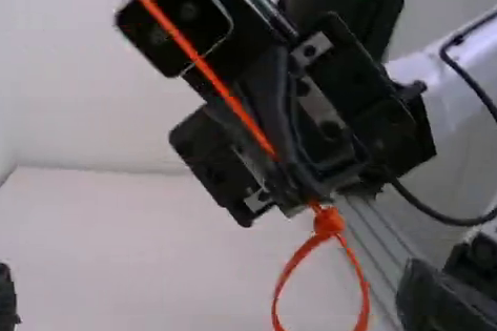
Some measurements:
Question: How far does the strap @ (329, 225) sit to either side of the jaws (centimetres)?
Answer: right: 3.8 centimetres

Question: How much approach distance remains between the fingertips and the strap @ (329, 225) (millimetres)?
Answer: 32 millimetres

